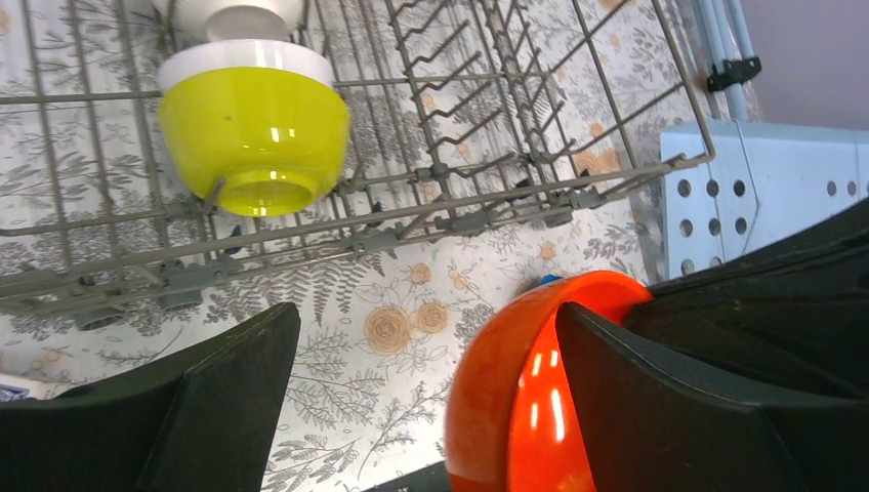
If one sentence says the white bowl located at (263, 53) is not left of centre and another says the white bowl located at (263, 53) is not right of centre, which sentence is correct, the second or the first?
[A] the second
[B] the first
A

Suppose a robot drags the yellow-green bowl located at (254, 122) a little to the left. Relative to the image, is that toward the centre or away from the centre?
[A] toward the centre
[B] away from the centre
B

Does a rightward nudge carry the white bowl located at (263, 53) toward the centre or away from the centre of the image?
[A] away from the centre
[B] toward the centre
B

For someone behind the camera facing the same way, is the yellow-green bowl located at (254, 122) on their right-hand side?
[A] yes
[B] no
B

